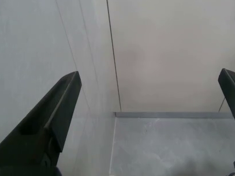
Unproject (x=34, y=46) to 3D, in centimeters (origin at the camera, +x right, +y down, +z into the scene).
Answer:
(-9.3, -4.6, 22.0)

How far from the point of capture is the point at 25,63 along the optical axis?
0.205m

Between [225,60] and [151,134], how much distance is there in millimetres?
415

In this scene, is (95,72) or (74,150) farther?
(95,72)

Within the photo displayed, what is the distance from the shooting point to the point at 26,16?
204mm

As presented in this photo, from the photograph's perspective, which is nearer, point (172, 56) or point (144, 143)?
point (172, 56)

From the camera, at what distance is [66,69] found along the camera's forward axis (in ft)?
0.995

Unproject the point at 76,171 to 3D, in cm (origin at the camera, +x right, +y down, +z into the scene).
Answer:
(-7.7, 15.7, 36.4)

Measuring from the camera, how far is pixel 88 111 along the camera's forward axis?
43.1cm

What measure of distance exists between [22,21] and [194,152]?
2.431 feet

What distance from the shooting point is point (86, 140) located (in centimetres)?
42.4

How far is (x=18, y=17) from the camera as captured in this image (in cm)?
19.1

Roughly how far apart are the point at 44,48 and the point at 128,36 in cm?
35.8

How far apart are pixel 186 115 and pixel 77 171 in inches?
24.40

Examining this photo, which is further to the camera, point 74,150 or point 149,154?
point 149,154

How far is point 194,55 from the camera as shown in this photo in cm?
58.9

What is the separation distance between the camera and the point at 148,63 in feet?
2.080
